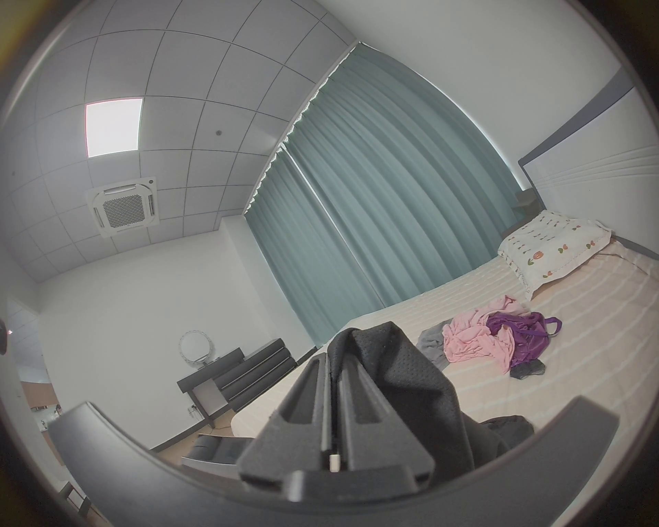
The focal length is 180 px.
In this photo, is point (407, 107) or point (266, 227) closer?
point (407, 107)

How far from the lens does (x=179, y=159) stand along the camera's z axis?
1448 mm

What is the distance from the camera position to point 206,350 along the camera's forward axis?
215.7 cm

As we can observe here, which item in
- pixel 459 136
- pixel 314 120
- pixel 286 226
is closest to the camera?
pixel 459 136

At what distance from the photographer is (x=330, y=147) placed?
1.772m

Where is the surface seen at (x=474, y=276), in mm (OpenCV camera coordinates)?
(929, 81, 937)

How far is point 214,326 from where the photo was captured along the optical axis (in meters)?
2.376

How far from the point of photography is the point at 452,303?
844 mm

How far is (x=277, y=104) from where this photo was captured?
1588 millimetres

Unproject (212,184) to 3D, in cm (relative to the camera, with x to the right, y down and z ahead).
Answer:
(-165.8, -113.3, 211.4)

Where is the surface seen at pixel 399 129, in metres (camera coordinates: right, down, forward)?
(0.644, -1.225, 1.317)

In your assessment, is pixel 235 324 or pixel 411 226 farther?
pixel 235 324

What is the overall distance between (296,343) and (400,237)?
2291mm

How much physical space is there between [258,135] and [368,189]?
1.587 meters

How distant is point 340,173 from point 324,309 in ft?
6.058

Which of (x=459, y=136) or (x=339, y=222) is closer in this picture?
(x=459, y=136)

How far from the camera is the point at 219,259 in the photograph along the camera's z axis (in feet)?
9.517

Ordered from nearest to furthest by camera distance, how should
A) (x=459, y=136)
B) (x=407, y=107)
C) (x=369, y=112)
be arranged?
(x=459, y=136)
(x=407, y=107)
(x=369, y=112)

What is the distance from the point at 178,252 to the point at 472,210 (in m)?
3.993

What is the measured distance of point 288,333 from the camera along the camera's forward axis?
2760mm

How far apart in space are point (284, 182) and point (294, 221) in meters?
0.596

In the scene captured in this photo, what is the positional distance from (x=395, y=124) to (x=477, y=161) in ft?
2.589

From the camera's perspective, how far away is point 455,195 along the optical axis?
1.234 metres
